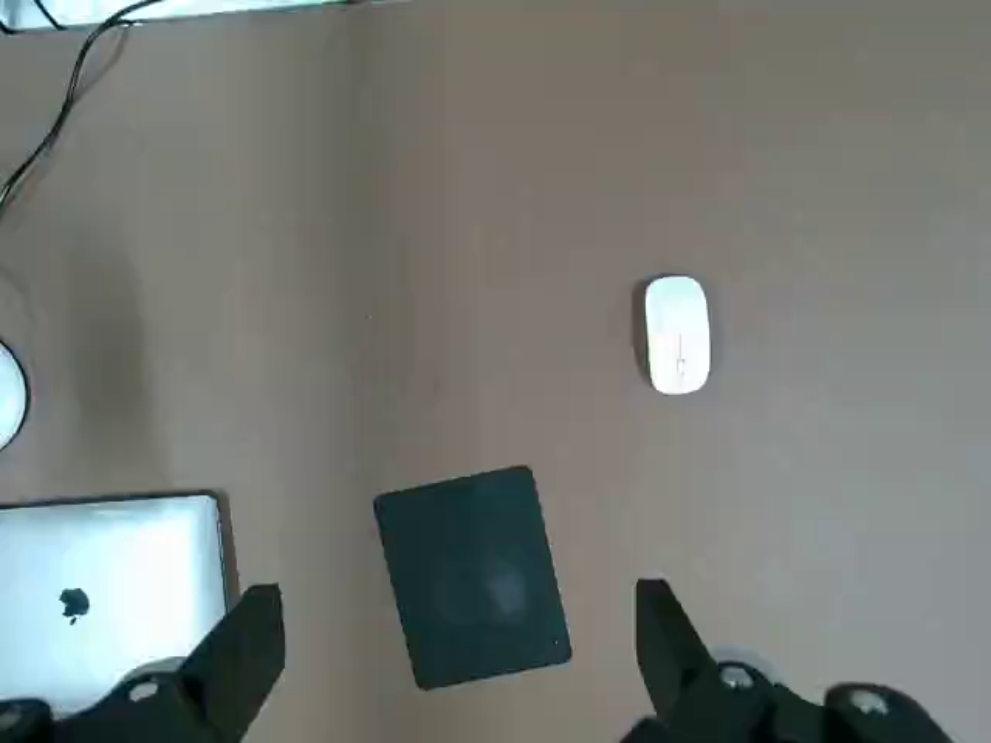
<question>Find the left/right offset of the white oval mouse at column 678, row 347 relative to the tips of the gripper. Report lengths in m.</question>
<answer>right 0.177</answer>
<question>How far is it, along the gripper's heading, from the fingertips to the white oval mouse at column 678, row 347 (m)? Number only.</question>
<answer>0.412</answer>
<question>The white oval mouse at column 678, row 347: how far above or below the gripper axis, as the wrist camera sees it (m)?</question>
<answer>up 0.032</answer>
